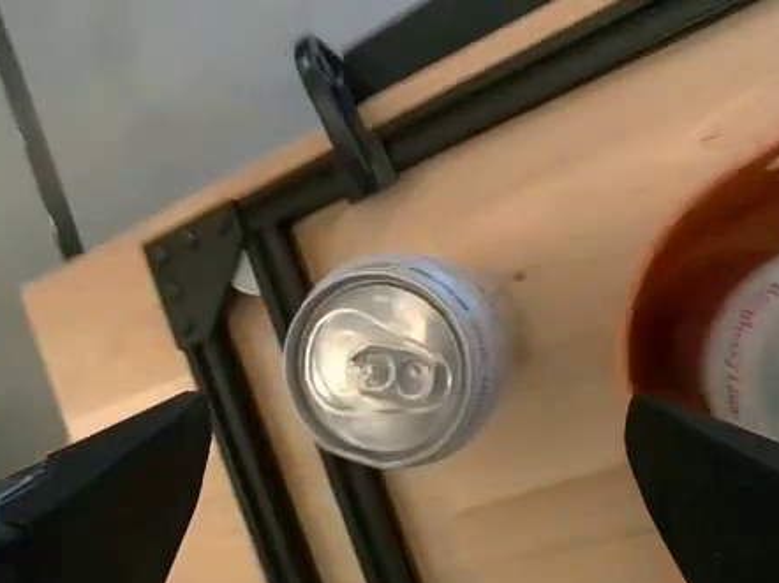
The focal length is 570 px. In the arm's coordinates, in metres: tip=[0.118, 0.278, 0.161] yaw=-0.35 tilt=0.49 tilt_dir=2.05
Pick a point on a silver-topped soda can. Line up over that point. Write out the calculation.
Silver-topped soda can: at (393, 360)
Spot straight below the gripper: (440, 397)
Error right in the image ≈ -0.012 m
Error up in the image ≈ 0.009 m
Image right, in the arm's axes = (cos(yaw), sin(yaw)) = (cos(-0.35), sin(-0.35)) = (0.939, -0.343)
Image up, in the arm's axes = (-sin(yaw), cos(yaw)) = (0.343, 0.939)
Move = error right × image right + error up × image up = -0.012 × (0.939, -0.343) + 0.009 × (0.343, 0.939) = (-0.008, 0.013) m
Goal = tip + move = (0.118, 0.278) + (-0.008, 0.013) = (0.110, 0.291) m
Length of the move = √((-0.008)² + 0.013²) = 0.015 m
Lined up before the move (within 0.02 m)? 0.015 < 0.02, so yes
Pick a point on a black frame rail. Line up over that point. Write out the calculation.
Black frame rail: at (291, 527)
Spot straight below the gripper: (440, 397)
Error right in the image ≈ -0.110 m
Error up in the image ≈ -0.095 m
Image right, in the arm's axes = (cos(yaw), sin(yaw)) = (cos(-0.35), sin(-0.35)) = (0.939, -0.343)
Image up, in the arm's axes = (-sin(yaw), cos(yaw)) = (0.343, 0.939)
Move = error right × image right + error up × image up = -0.110 × (0.939, -0.343) + (-0.095) × (0.343, 0.939) = (-0.136, -0.051) m
Goal = tip + move = (0.118, 0.278) + (-0.136, -0.051) = (-0.018, 0.227) m
Length of the move = √((-0.136)² + (-0.051)²) = 0.145 m
Lined up before the move (within 0.02 m)? 0.145 ≥ 0.02, so no
